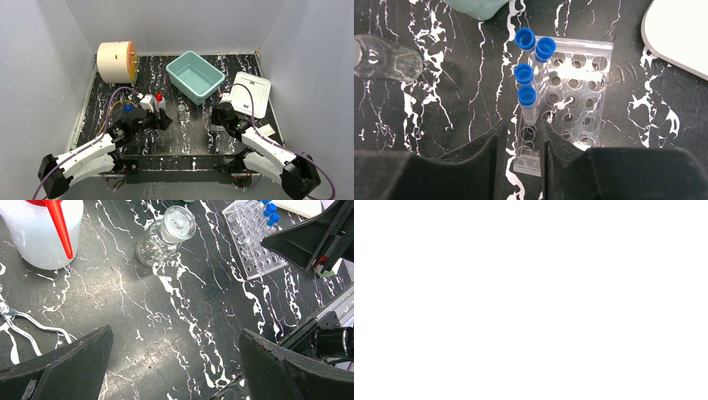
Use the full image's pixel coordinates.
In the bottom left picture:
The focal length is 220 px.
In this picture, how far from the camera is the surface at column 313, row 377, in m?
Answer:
0.068 m.
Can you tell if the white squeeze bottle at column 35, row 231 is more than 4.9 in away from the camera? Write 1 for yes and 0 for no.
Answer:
1
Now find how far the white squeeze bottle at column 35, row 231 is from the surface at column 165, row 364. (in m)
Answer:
0.210 m.
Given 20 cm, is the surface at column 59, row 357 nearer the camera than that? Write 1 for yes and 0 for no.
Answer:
1
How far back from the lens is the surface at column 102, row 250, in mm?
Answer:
275 mm.
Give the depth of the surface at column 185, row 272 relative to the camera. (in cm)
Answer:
32.9 cm.
